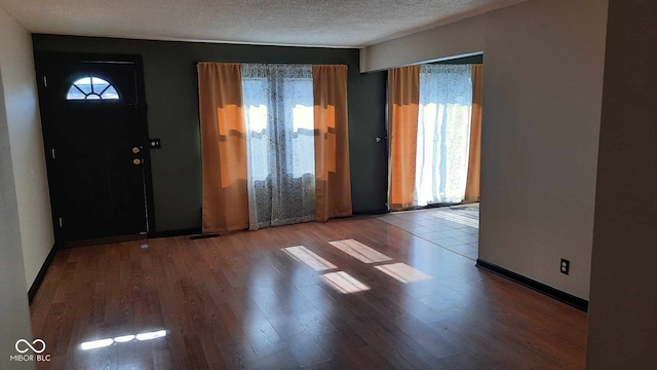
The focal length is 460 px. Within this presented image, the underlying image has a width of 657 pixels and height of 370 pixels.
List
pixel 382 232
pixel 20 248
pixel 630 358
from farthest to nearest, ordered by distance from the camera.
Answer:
1. pixel 382 232
2. pixel 20 248
3. pixel 630 358

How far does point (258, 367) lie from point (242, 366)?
0.09 metres

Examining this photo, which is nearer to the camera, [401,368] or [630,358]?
[630,358]

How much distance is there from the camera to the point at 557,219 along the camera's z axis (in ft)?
11.5

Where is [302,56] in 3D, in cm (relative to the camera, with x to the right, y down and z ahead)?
(-34, -168, 600)

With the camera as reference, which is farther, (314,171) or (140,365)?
(314,171)

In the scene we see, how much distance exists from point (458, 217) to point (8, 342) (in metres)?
5.72

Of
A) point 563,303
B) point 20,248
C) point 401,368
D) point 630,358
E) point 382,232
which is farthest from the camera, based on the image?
point 382,232

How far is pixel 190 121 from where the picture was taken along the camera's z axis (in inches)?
219

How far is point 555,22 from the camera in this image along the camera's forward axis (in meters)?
3.36

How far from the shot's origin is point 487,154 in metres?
4.12

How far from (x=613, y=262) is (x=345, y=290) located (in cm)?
290

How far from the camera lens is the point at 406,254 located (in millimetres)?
4797

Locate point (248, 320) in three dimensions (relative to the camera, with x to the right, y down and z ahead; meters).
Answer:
(-0.56, 0.96, 3.27)

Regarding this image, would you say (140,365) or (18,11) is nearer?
(140,365)

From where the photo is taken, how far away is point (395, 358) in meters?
2.72

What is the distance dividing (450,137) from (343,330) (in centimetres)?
465

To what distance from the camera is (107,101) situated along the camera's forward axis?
17.1 feet

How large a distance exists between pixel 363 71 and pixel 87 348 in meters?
4.72

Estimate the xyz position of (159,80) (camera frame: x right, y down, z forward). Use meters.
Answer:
(-1.97, -1.22, 5.38)

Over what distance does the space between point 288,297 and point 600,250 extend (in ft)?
9.42

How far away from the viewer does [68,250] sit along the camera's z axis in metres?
5.09

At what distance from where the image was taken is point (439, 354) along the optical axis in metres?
2.75
